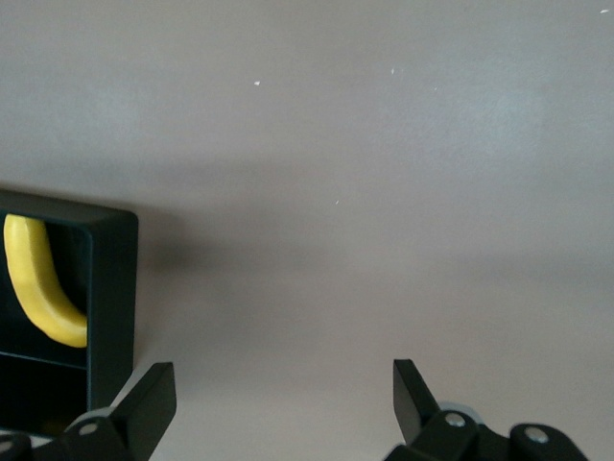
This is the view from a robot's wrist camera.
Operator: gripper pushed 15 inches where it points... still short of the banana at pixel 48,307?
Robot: no
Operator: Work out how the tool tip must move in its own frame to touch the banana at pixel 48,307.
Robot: 11.2 inches to the left; 2.2 inches down; 9.9 inches forward
